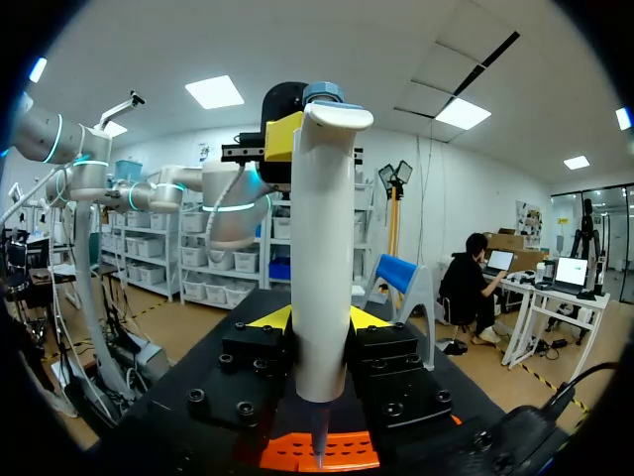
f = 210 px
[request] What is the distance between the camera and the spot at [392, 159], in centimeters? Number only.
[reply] 276.2
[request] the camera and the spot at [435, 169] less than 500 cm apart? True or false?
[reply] true
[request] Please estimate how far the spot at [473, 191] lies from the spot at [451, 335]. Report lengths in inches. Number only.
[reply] 91.9
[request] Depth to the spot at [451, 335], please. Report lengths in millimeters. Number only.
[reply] 1805
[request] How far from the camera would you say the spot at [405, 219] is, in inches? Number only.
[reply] 107.9
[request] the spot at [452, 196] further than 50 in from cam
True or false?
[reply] true
